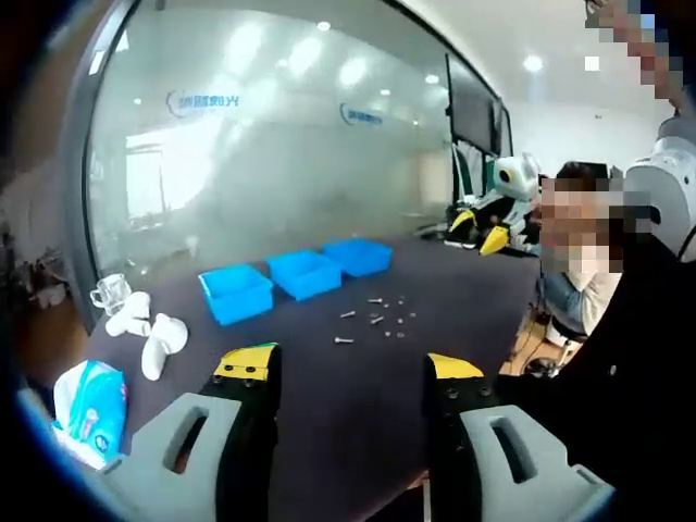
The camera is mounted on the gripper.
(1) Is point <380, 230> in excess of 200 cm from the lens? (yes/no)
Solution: no
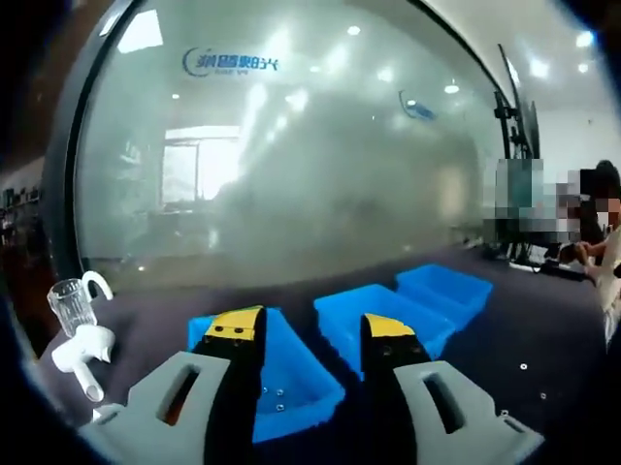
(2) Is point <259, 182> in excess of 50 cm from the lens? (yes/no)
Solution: no
